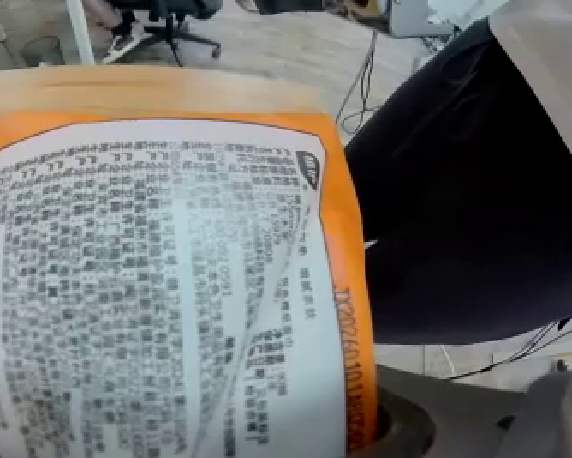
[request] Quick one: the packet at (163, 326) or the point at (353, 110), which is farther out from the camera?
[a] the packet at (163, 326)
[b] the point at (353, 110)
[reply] [b] the point at (353, 110)
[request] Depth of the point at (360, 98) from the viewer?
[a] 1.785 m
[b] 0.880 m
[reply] [a] 1.785 m
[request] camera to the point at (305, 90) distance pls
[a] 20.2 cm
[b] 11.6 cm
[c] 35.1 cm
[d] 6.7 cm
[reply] [c] 35.1 cm
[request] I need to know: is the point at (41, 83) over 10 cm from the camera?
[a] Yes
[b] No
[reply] [a] Yes
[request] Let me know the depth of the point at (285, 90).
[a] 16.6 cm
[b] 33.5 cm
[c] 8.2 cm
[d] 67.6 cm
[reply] [b] 33.5 cm
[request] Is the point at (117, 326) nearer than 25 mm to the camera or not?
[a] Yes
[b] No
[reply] [b] No
